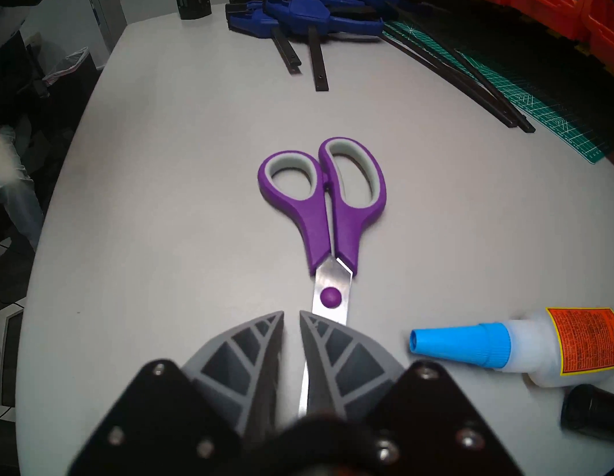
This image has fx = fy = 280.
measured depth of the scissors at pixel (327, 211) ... 17 centimeters.
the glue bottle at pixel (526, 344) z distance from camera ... 10 centimeters.
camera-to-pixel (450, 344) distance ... 10 centimeters.
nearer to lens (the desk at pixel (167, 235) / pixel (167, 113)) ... The desk at pixel (167, 235).
